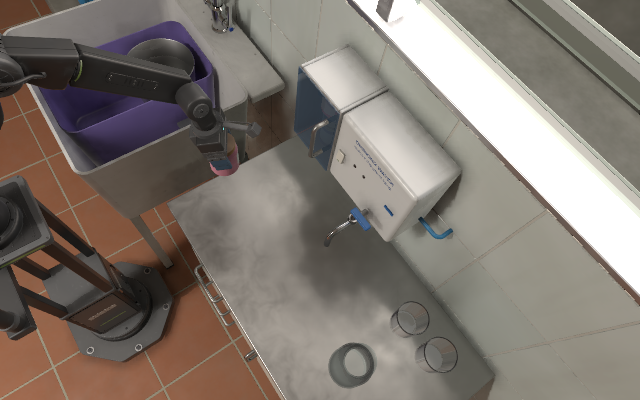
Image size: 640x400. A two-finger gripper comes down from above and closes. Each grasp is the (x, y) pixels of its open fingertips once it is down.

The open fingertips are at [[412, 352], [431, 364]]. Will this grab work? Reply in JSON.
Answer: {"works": false, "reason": "slips"}

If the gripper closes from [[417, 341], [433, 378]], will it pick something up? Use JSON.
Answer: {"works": true}

